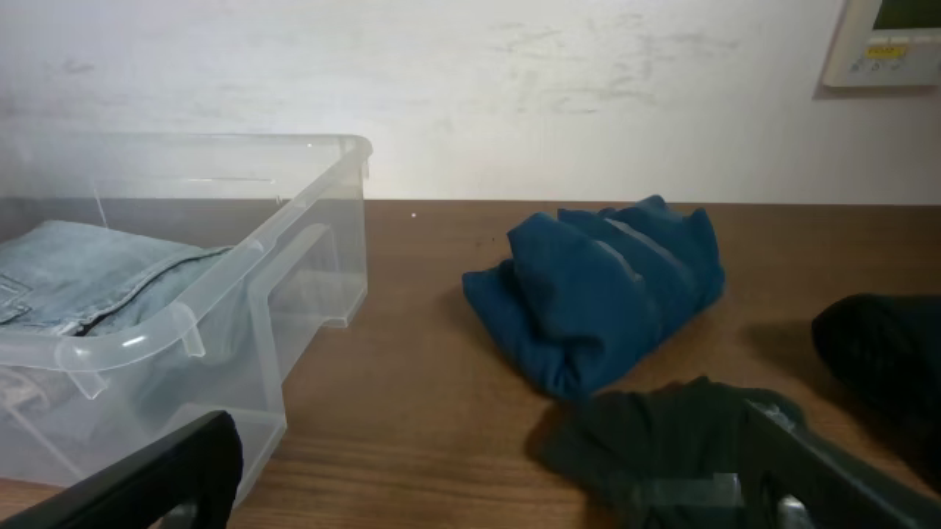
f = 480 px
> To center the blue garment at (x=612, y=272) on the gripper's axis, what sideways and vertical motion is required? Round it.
9 centimetres right, then 6 centimetres down
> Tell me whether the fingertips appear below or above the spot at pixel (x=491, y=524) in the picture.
above
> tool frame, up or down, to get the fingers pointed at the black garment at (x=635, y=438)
down
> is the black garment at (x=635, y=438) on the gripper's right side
yes
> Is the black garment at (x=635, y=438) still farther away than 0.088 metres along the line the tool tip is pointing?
yes
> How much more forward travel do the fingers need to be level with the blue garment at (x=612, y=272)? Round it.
approx. 20 centimetres
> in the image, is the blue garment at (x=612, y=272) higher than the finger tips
yes
